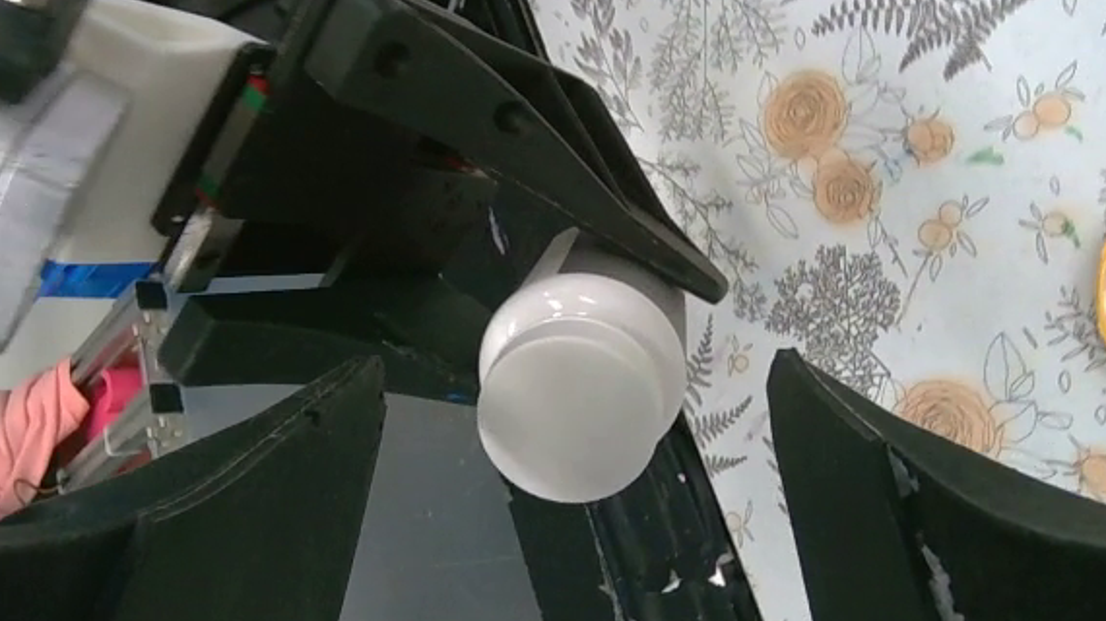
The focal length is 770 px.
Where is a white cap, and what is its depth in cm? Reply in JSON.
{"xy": [581, 358], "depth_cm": 16.0}
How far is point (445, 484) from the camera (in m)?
0.477
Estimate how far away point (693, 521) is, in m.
0.368
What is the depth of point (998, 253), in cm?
28.9
